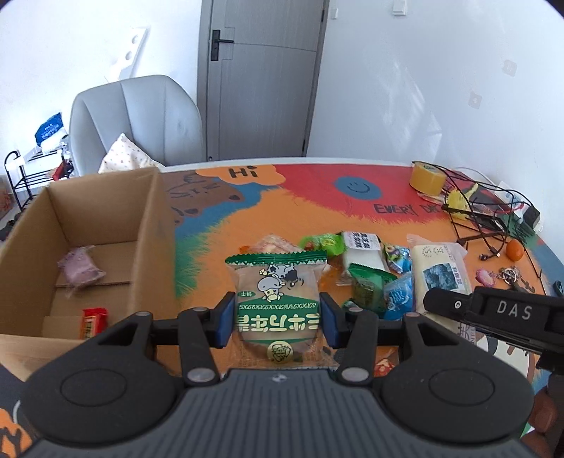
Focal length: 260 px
Point (136,105) and point (286,431): which of them is farther from the lens? Answer in a sentence. Answer: Point (136,105) is further away.
Where in the image can you see the grey chair? Answer "None" if you can't see it. Answer: (138,119)
Hey, which is nearer the camera, point (239,183) or point (56,270)? Answer in a sentence. Answer: Point (56,270) sits closer.
